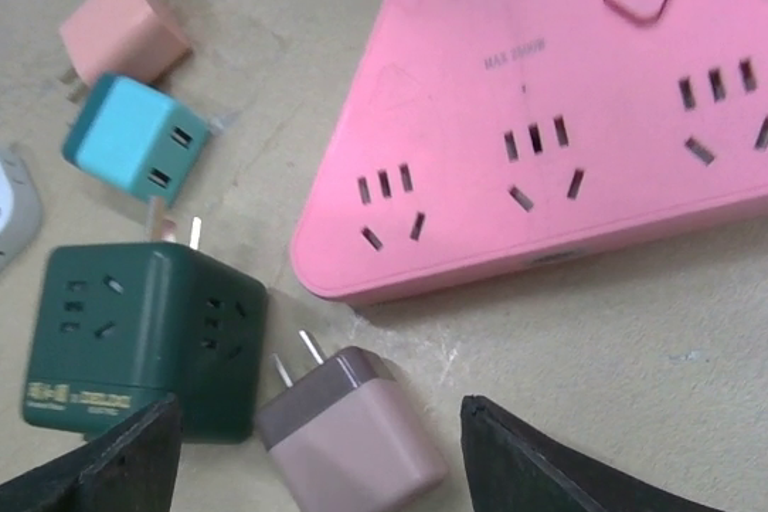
If a detector's box slid from the teal adapter at (138, 141) onto the pink triangular socket at (595, 153) by mistake, did it slide right or left?
(a) left (b) right
=> (b)
From the camera's view, to catch the salmon adapter at (125, 41) before it topples sideways into the pink triangular socket at (595, 153), put the support on its right or left side?
(a) right (b) left
=> (a)
Scanning the photo from top to bottom, which of the pink triangular socket at (595, 153) or the dark green cube socket at (142, 338) would you reach first?
(a) the dark green cube socket (b) the pink triangular socket
=> (b)
Which way should the salmon adapter at (125, 41) slide to get farther from the centre of the photo, left or right?
(a) left (b) right
=> (a)
Suppose a half-photo thumbnail must include the teal adapter at (138, 141). Which half, left or right, should it show?
(a) left (b) right
=> (a)
